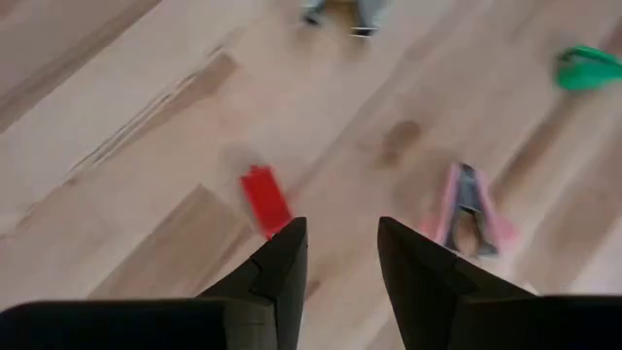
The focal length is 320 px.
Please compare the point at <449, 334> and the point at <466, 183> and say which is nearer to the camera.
The point at <449, 334>, it seems.
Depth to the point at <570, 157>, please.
Estimated at 21.7 cm.
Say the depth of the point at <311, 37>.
19.2 cm from the camera.
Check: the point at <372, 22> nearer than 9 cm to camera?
No
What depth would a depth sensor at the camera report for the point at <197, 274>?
Looks like 16.8 cm.
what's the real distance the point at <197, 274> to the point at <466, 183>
~16.4 cm
